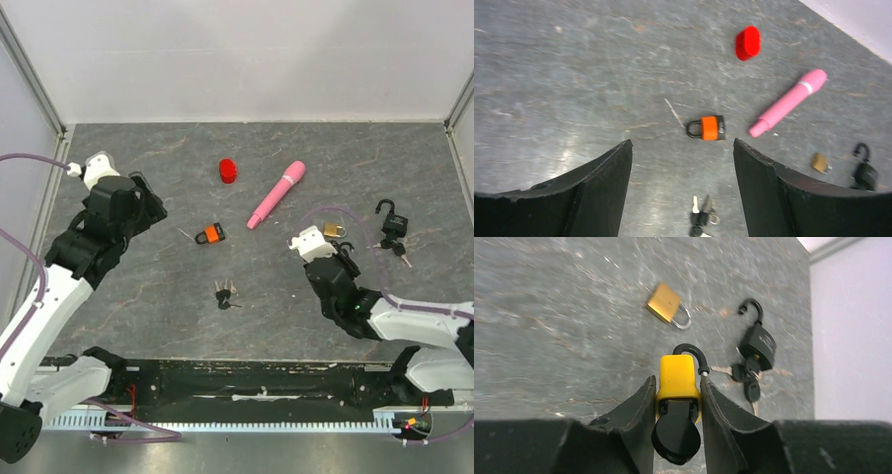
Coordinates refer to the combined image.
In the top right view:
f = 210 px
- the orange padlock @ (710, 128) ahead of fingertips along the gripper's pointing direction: 0.151 meters.
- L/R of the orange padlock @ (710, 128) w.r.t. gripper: Right.
